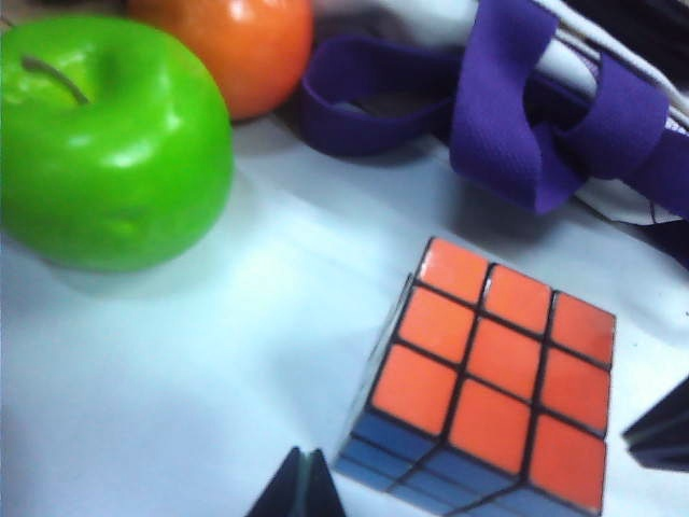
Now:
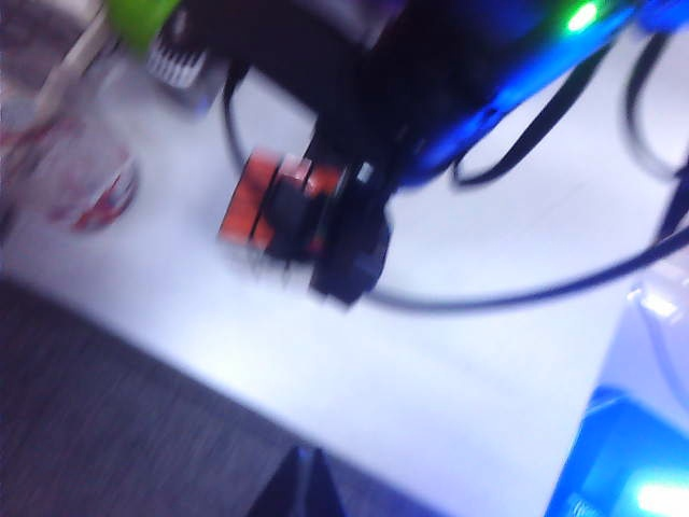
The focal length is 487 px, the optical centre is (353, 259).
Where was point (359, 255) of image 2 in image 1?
moved
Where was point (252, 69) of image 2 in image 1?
moved
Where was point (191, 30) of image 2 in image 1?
moved
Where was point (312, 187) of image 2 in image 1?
moved
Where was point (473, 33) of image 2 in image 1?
moved
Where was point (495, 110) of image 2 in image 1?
moved
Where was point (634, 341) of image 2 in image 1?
out of view
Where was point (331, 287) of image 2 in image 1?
moved
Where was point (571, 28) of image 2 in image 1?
moved
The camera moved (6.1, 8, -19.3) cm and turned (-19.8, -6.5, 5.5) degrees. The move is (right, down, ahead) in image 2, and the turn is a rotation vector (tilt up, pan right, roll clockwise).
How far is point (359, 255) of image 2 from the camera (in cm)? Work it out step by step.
Match in image 1: it moved, so can't triangulate
Depth by eye ≈ 19.2 cm
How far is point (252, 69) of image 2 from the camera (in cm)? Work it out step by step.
Match in image 1: it moved, so can't triangulate
Depth by eye ≈ 19.7 cm
